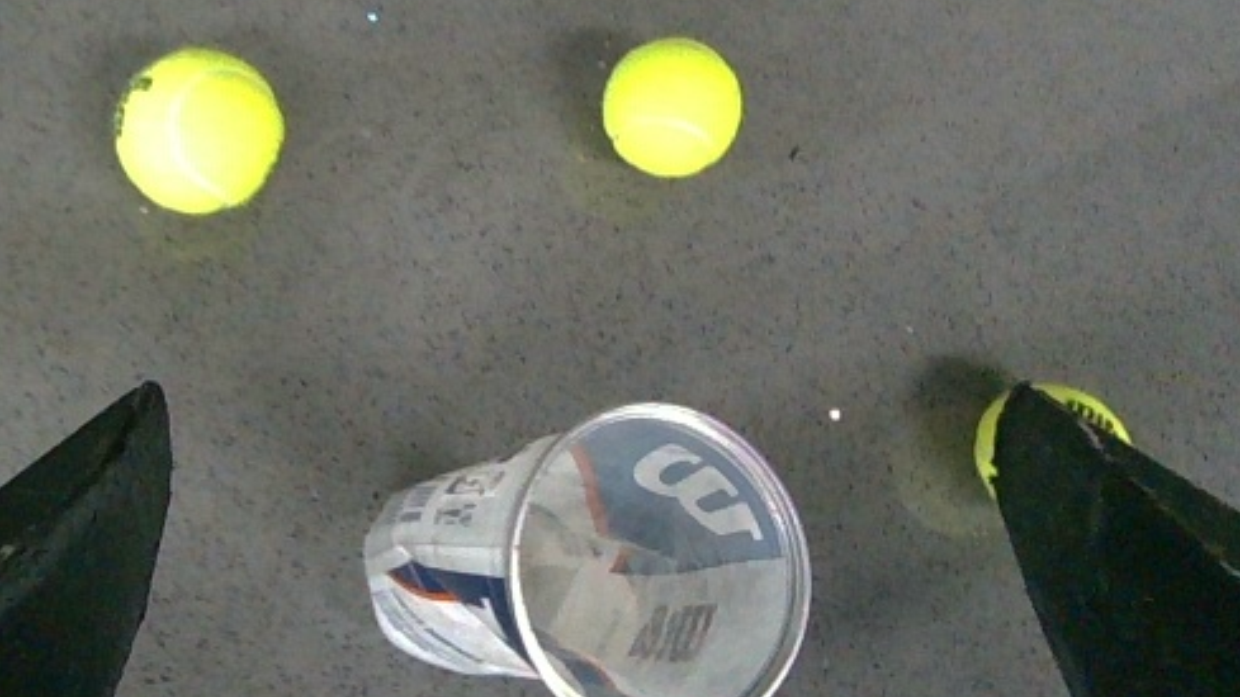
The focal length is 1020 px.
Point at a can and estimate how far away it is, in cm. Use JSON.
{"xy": [655, 632], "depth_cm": 23.8}
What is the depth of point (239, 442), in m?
0.406
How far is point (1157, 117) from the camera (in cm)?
63.0
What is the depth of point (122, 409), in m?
0.093
